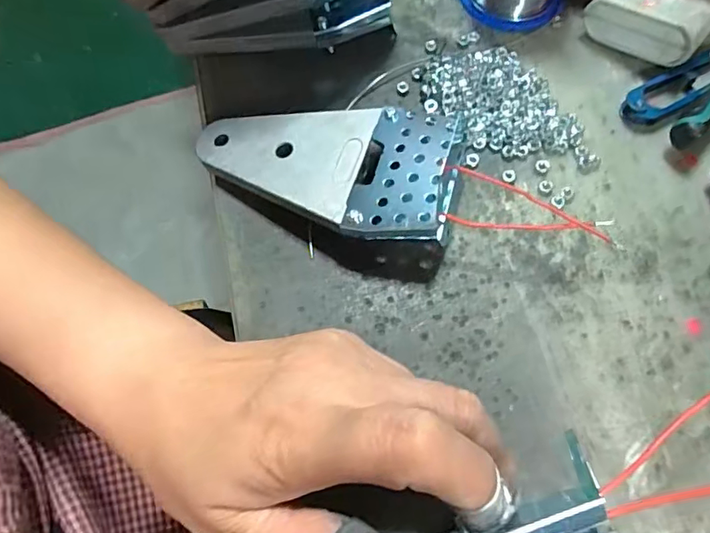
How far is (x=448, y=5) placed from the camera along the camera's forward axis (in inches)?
12.72

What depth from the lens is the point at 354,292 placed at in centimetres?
24.7

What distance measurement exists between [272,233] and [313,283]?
1.36 inches

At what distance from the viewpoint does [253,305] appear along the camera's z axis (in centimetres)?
24.7

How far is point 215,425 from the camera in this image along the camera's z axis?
0.548ft

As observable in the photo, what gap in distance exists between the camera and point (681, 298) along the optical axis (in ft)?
0.776

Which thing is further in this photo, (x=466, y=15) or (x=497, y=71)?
(x=466, y=15)

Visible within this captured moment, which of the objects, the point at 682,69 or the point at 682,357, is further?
the point at 682,69

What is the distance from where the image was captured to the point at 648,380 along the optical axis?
0.223 meters

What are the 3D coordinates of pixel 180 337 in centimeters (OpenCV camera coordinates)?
(-6.7, 2.8, 20.7)

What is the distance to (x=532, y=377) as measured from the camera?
0.743 feet

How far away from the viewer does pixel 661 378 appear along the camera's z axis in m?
0.223

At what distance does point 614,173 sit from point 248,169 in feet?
0.618

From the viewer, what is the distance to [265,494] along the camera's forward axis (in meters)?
0.153

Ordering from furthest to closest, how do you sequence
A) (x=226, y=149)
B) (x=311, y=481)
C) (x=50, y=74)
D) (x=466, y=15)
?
(x=50, y=74), (x=466, y=15), (x=226, y=149), (x=311, y=481)

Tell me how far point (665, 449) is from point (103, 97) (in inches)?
59.37

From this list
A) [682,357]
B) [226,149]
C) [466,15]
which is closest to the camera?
[682,357]

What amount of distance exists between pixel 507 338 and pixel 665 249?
0.302ft

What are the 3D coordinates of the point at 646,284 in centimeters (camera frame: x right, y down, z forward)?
(13.7, 0.9, 23.9)

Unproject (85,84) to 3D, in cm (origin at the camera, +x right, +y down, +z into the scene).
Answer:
(-69.2, -46.9, 139.3)

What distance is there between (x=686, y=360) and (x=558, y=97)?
15.3cm

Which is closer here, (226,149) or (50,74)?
(226,149)

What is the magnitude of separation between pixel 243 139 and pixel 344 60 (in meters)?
0.081
